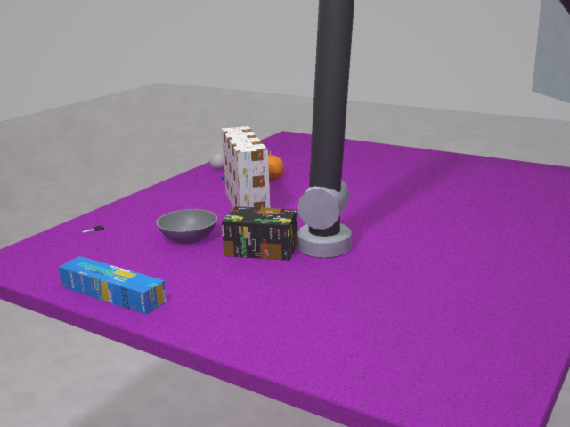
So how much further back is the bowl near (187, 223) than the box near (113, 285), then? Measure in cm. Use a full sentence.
The difference in camera distance, the bowl near (187, 223) minus the box near (113, 285), is 28.9 centimetres.

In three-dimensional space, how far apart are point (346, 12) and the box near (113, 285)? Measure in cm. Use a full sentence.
A straight line from point (346, 12) to the box near (113, 285) would be 55.9 centimetres long.

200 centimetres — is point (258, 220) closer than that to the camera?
Yes

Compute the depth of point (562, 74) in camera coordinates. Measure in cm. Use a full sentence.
The camera sees point (562, 74) at a depth of 591.7 centimetres.

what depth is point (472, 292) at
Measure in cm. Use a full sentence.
Point (472, 292) sits 106.2 centimetres from the camera.

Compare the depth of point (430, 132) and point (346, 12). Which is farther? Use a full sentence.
Comparing point (346, 12) and point (430, 132), the more distant object is point (430, 132).

